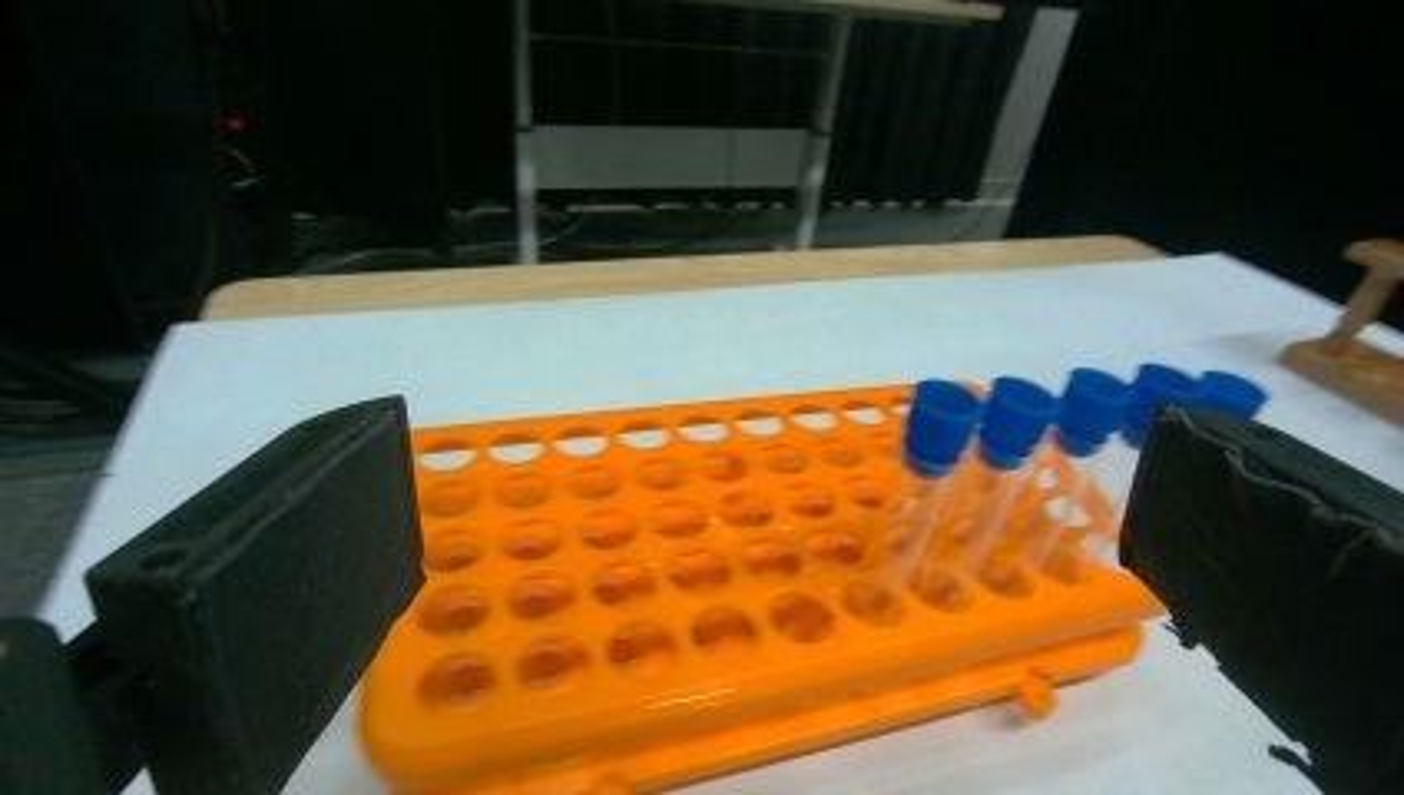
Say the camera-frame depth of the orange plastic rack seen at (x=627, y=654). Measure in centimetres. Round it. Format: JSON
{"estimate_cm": 19}
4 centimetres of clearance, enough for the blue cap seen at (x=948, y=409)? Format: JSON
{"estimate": true}
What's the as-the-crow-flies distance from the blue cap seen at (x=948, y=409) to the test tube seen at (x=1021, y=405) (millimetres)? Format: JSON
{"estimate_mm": 18}
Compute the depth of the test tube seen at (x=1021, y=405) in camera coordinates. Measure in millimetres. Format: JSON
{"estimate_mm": 172}
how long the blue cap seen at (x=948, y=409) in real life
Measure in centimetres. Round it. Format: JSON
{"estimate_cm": 2}
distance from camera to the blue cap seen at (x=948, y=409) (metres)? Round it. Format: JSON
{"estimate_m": 0.17}
